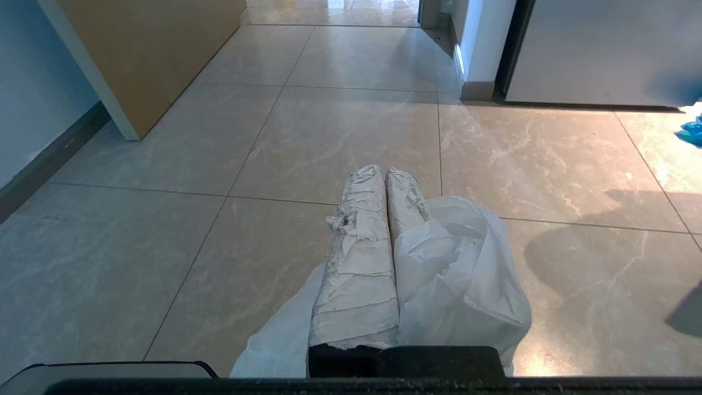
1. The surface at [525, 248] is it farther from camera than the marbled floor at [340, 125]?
Nope
